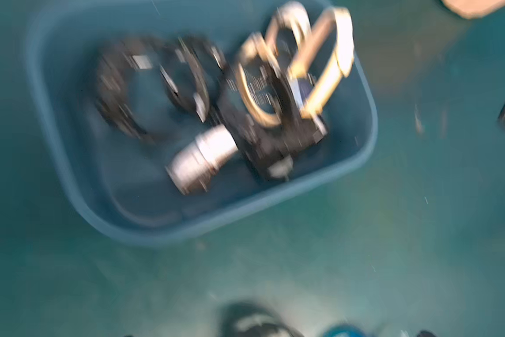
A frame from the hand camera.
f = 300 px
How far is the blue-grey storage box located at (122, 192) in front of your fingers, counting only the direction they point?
The gripper's remaining advance to be level with the blue-grey storage box located at (122, 192) is 13.6 cm.

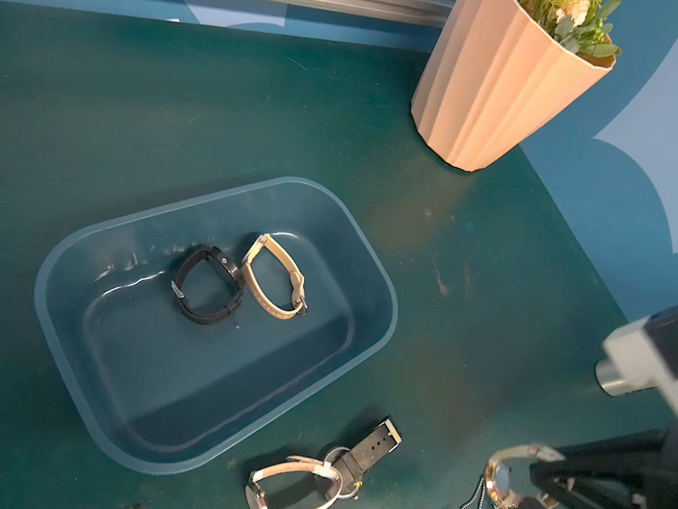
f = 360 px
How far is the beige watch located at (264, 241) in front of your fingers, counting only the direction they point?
The gripper's remaining advance to be level with the beige watch located at (264, 241) is 24.1 cm.

